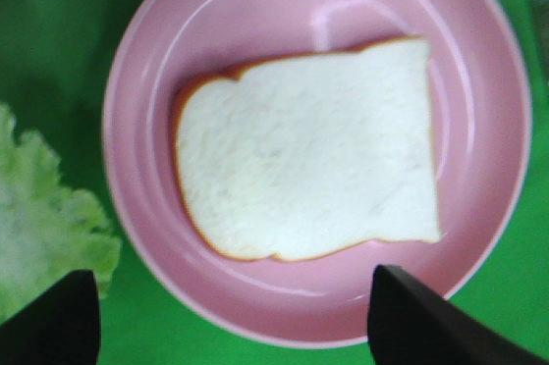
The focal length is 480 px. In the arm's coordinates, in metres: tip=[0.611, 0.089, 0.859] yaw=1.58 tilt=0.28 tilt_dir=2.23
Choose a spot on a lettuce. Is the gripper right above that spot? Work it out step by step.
Lettuce: pixel (4, 230)
Going straight down, the gripper lands at: (174, 196)
Offset right in the picture ≈ -0.067 m
Offset up in the picture ≈ -0.002 m
Picture right, in the arm's axes = (cos(yaw), sin(yaw)) = (cos(1.58), sin(1.58)) = (-0.009, 1.000)
Picture up, in the arm's axes = (-sin(yaw), cos(yaw)) = (-1.000, -0.009)
Move = offset right × picture right + offset up × picture up = -0.067 × (-0.009, 1.000) + (-0.002) × (-1.000, -0.009) = (0.003, -0.067) m
Goal = tip + move = (0.611, 0.089) + (0.003, -0.067) = (0.614, 0.022) m
Distance to move = √(0.003² + (-0.067)²) = 0.067 m
Lined up (within 0.02 m)? 0.067 ≥ 0.02, so no
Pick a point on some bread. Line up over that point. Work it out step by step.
Bread: pixel (303, 152)
Going straight down, the gripper lands at: (174, 196)
Offset right in the picture ≈ 0.059 m
Offset up in the picture ≈ 0.021 m
Picture right, in the arm's axes = (cos(yaw), sin(yaw)) = (cos(1.58), sin(1.58)) = (-0.009, 1.000)
Picture up, in the arm's axes = (-sin(yaw), cos(yaw)) = (-1.000, -0.009)
Move = offset right × picture right + offset up × picture up = 0.059 × (-0.009, 1.000) + 0.021 × (-1.000, -0.009) = (-0.022, 0.059) m
Goal = tip + move = (0.611, 0.089) + (-0.022, 0.059) = (0.589, 0.148) m
Distance to move = √((-0.022)² + 0.059²) = 0.063 m
Lined up before the move (within 0.02 m)? 0.063 ≥ 0.02, so no
